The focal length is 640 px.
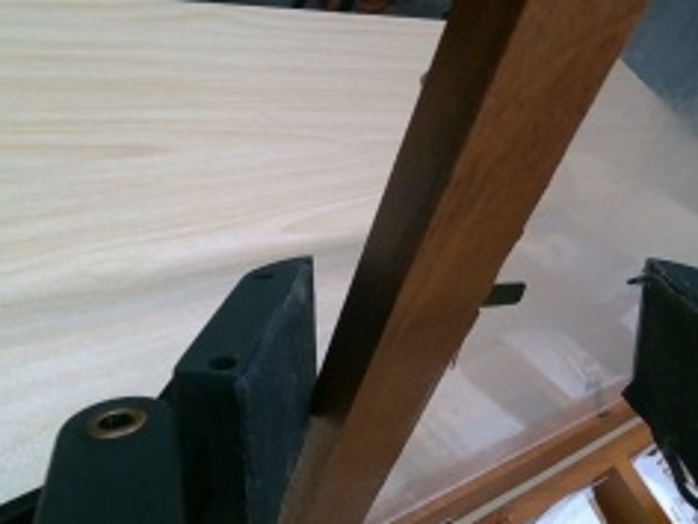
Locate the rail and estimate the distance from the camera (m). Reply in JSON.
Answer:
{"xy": [465, 187], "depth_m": 0.074}

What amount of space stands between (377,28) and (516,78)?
40.0cm

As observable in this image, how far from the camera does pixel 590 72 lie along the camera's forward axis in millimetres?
71

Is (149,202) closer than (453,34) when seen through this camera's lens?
No

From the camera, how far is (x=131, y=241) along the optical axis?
0.853ft

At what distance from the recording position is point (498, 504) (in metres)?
0.182

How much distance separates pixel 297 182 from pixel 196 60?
0.298 feet

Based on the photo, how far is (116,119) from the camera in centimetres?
29.9

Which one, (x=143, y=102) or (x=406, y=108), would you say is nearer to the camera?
(x=143, y=102)

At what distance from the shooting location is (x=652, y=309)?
0.267ft

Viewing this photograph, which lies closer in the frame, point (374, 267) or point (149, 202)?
point (374, 267)

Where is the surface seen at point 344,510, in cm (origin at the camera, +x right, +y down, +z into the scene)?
(0.0, 4.4, 11.3)

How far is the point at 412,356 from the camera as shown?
0.090 m

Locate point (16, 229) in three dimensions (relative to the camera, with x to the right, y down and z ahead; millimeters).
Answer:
(-118, -12, 246)

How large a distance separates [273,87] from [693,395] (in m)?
0.316

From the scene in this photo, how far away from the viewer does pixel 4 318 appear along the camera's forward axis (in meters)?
0.224

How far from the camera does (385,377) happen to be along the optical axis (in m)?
0.090

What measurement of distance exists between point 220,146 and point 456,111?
255mm
